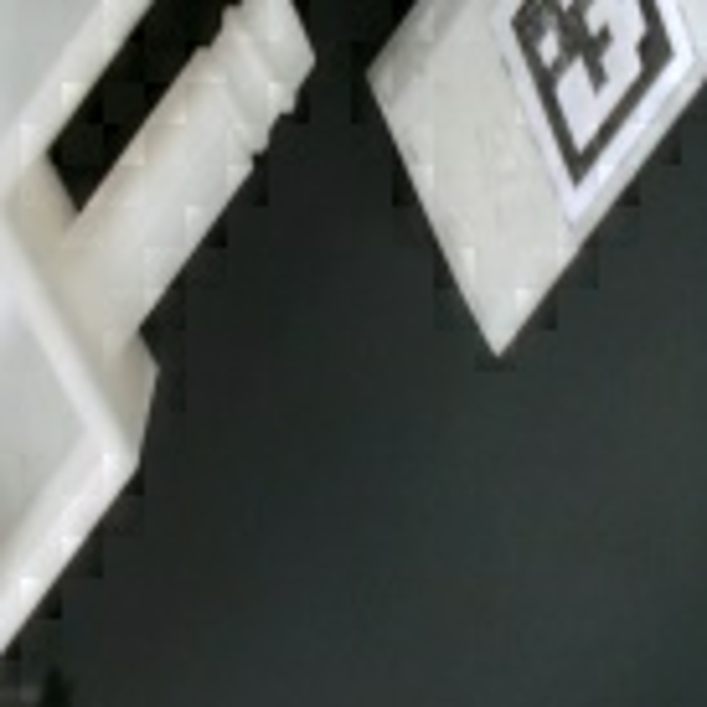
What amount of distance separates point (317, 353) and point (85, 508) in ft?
0.166

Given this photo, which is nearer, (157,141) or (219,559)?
(157,141)

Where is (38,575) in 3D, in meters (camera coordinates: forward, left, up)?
(0.134, 0.051, -0.020)

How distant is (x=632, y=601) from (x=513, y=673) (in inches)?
1.11

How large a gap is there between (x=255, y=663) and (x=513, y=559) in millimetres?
57

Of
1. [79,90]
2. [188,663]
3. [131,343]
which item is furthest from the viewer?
[188,663]

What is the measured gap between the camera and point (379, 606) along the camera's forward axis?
176 millimetres

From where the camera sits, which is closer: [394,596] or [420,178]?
[420,178]

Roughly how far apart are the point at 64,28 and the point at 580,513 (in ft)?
0.388

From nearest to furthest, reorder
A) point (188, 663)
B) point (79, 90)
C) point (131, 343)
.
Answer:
point (79, 90) → point (131, 343) → point (188, 663)

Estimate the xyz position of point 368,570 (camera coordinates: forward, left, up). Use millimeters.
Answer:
(174, -3, -26)

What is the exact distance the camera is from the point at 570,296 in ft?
0.556

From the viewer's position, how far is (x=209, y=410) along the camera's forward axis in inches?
6.46

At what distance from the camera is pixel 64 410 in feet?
0.515

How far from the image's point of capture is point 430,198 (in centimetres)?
13.2

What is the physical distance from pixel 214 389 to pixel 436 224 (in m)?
0.054

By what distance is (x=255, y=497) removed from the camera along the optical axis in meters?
0.168

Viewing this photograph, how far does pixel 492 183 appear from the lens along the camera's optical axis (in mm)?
132

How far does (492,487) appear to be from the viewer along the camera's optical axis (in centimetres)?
17.4

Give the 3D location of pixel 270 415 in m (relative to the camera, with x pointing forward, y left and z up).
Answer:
(0.166, 0.017, -0.007)

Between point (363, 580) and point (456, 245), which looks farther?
point (363, 580)

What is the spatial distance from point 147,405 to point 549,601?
0.091 meters

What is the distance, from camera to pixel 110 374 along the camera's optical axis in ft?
0.446
